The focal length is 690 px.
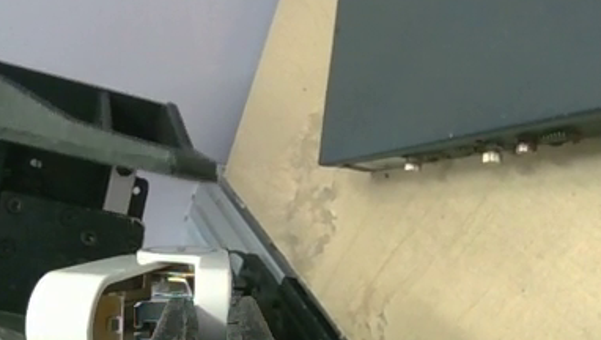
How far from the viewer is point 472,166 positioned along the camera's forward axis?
1.426 feet

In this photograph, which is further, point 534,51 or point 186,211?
point 186,211

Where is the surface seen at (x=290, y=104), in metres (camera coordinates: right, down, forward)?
(-0.012, -0.061, 0.670)

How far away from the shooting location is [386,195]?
1.664ft

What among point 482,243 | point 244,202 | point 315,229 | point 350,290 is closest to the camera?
point 482,243

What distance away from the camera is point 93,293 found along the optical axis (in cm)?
14.7

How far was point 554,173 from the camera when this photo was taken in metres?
0.380

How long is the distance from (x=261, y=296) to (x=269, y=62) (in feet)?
0.831

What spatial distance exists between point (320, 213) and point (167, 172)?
42.7 centimetres

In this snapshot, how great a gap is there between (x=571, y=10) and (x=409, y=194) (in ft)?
0.588

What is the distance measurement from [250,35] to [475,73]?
0.434m

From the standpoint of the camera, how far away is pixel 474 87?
381mm

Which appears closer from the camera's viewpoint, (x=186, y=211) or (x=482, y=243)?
(x=482, y=243)

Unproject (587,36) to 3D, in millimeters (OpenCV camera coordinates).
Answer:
(125, -58, 324)

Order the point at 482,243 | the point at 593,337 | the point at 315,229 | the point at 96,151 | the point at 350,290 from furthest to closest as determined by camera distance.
the point at 315,229, the point at 350,290, the point at 482,243, the point at 593,337, the point at 96,151

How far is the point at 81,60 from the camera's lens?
715mm

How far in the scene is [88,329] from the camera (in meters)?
0.145

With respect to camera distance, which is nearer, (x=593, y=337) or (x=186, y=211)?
(x=593, y=337)

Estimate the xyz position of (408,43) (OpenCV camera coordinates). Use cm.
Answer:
(6.5, -7.7, 44.1)

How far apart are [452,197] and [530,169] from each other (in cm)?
6.3

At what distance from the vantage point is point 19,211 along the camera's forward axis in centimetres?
21.5

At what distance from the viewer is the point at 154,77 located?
0.753 m

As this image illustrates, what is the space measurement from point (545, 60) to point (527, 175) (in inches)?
3.01
